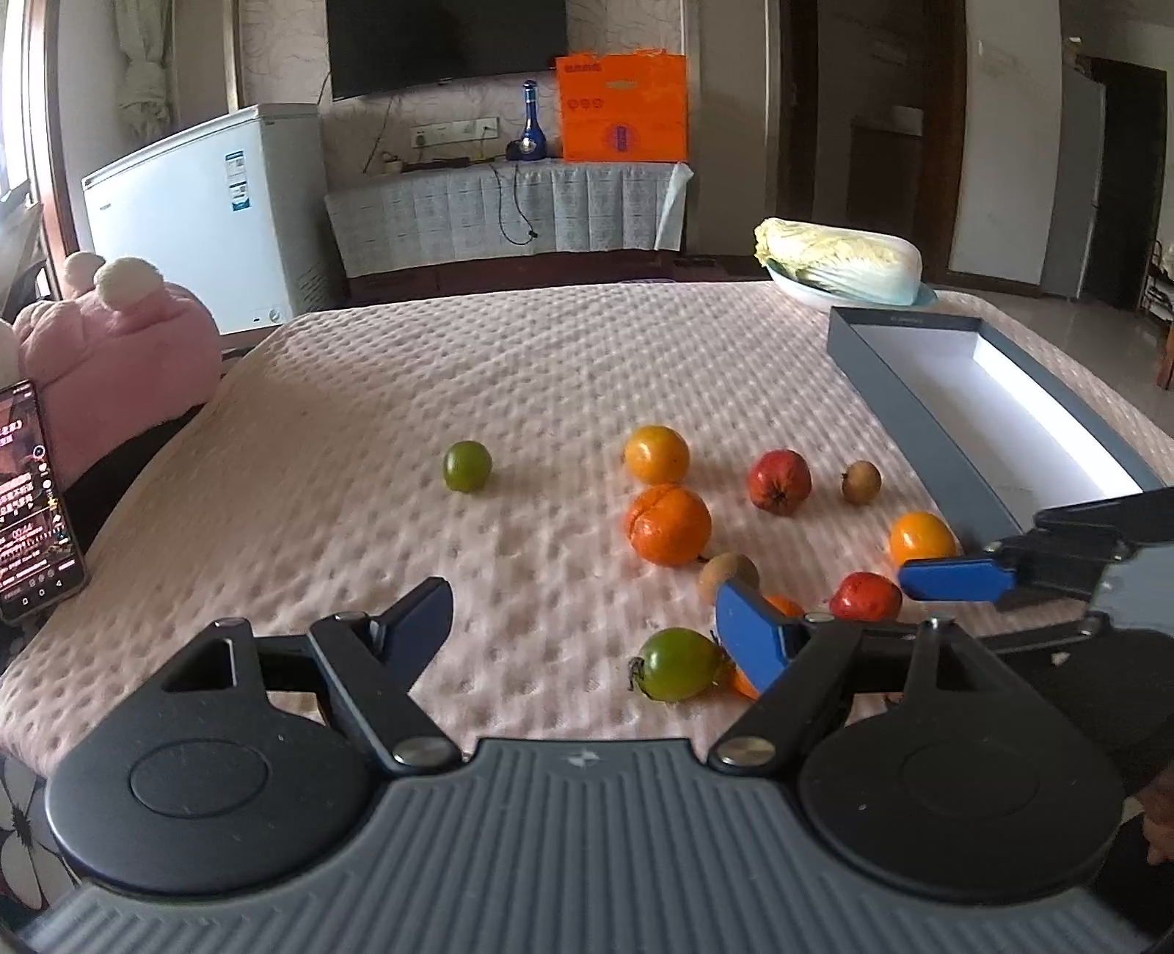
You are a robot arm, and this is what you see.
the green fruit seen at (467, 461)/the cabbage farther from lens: The cabbage
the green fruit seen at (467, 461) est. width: 2.7 centimetres
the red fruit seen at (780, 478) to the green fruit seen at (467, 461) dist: 16.7 centimetres
